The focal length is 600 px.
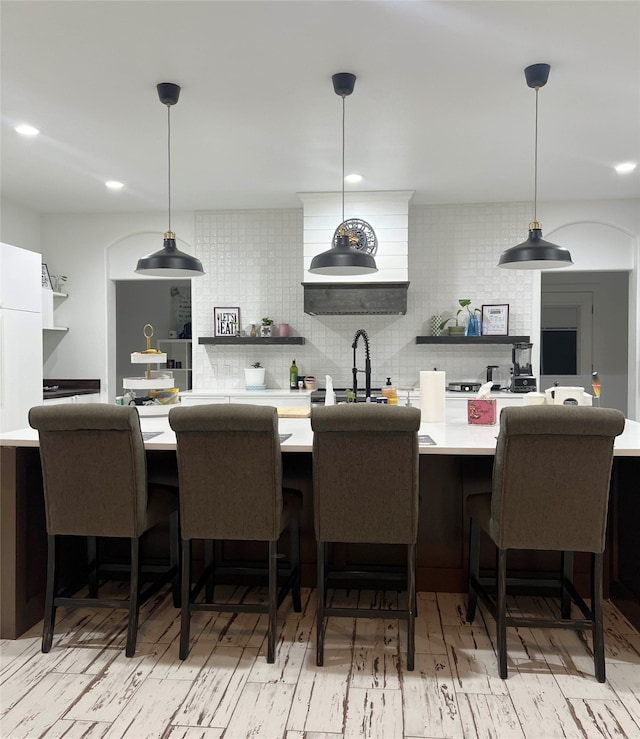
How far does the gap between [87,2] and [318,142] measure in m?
1.88

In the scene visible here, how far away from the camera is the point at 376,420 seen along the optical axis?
2.29 meters

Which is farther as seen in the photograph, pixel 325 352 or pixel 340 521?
pixel 325 352

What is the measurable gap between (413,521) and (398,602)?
81 centimetres

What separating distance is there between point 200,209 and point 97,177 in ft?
4.19

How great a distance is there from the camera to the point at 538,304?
227 inches

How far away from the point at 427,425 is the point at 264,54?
204cm

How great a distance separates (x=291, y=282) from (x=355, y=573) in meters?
3.80

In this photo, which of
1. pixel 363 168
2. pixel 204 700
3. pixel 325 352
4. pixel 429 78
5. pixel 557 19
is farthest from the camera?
pixel 325 352

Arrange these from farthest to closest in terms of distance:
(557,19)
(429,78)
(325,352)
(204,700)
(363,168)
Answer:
(325,352)
(363,168)
(429,78)
(557,19)
(204,700)

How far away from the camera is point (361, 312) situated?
5621 mm

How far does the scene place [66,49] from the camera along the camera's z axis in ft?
9.46

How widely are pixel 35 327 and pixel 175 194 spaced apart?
1697mm

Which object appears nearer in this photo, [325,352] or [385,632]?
[385,632]

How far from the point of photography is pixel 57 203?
580cm

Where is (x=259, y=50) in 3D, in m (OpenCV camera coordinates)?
(-0.29, -1.54, 2.89)

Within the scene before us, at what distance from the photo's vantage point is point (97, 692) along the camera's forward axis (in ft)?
7.39

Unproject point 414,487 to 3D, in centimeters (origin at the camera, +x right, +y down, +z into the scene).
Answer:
(37, 47, 238)

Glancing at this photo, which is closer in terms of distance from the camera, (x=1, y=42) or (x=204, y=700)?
(x=204, y=700)

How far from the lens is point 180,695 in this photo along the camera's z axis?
2227mm

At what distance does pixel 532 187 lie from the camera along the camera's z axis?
5.26 m

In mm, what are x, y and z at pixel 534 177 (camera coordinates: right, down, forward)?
(1784, -1597, 4996)

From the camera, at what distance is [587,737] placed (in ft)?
6.49
